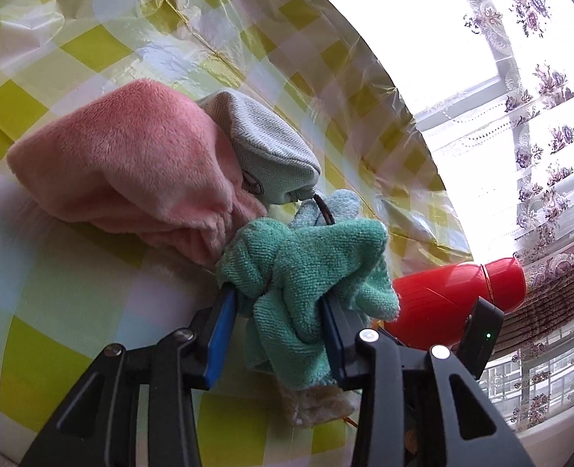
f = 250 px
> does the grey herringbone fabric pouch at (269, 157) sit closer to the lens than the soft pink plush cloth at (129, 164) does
no
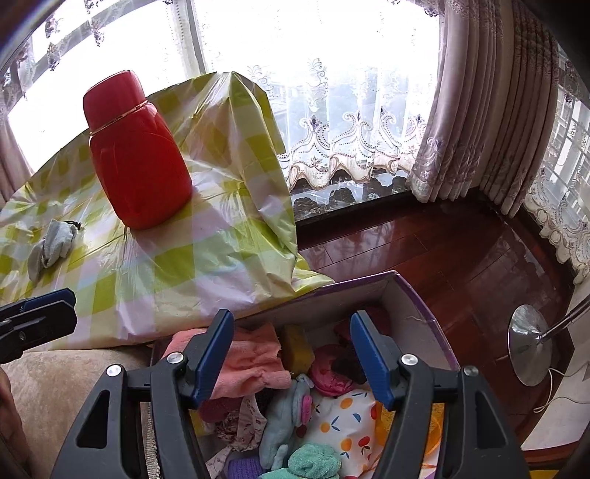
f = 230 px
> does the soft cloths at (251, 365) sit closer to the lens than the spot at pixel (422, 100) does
yes
